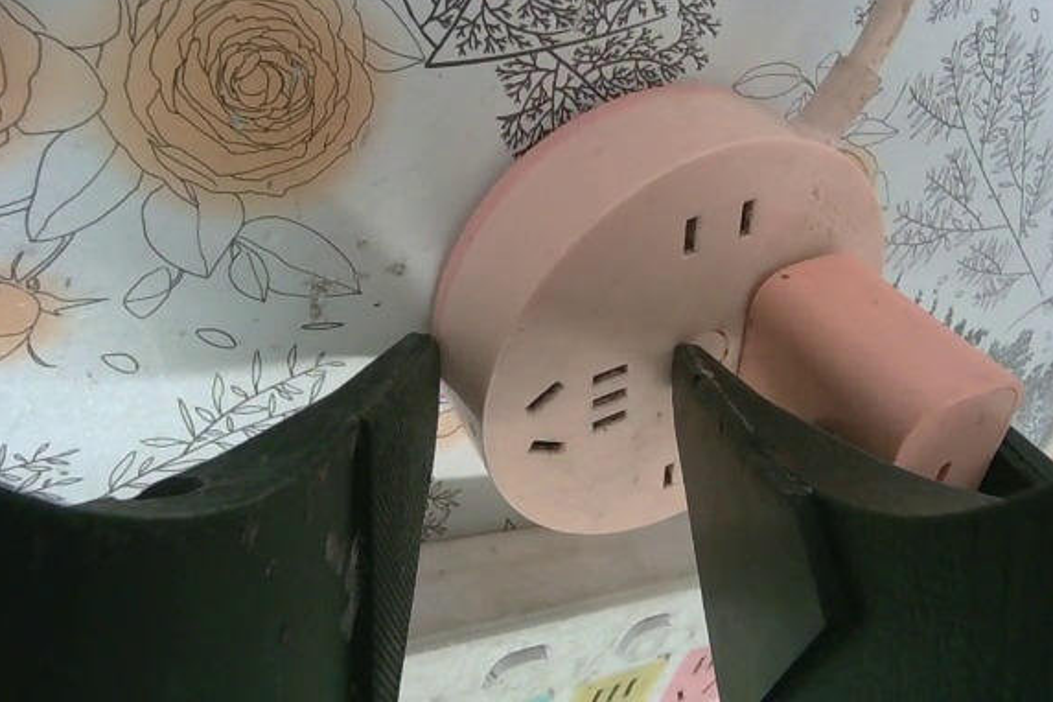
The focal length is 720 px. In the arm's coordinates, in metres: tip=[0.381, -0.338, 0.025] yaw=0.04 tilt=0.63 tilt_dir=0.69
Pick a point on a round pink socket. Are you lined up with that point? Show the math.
Round pink socket: at (591, 279)
Where the gripper would land if lowered vertically: (553, 352)
Gap right in the picture ≈ 0.001 m
Gap up in the picture ≈ 0.024 m
Picture right, in the arm's axes = (cos(yaw), sin(yaw)) = (cos(0.04), sin(0.04)) = (0.999, 0.040)
Picture up, in the arm's axes = (-sin(yaw), cos(yaw)) = (-0.040, 0.999)
Move = gap right × picture right + gap up × picture up = 0.001 × (0.999, 0.040) + 0.024 × (-0.040, 0.999) = (0.000, 0.024) m
Goal = tip + move = (0.381, -0.338) + (0.000, 0.024) = (0.381, -0.314) m
Length of the move = √(0.000² + 0.024²) = 0.024 m
Lined up (within 0.02 m)? 0.024 ≥ 0.02, so no
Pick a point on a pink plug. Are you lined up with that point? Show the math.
Pink plug: at (867, 371)
Where the gripper would land if lowered vertically: (553, 352)
Gap right in the picture ≈ 0.036 m
Gap up in the picture ≈ 0.013 m, after correcting for the viewing angle (in raw pixels, the point is below the landing spot)
Picture right, in the arm's axes = (cos(yaw), sin(yaw)) = (cos(0.04), sin(0.04)) = (0.999, 0.040)
Picture up, in the arm's axes = (-sin(yaw), cos(yaw)) = (-0.040, 0.999)
Move = gap right × picture right + gap up × picture up = 0.036 × (0.999, 0.040) + 0.013 × (-0.040, 0.999) = (0.035, 0.014) m
Goal = tip + move = (0.381, -0.338) + (0.035, 0.014) = (0.416, -0.324) m
Length of the move = √(0.035² + 0.014²) = 0.038 m
Lined up (within 0.02 m)? 0.038 ≥ 0.02, so no
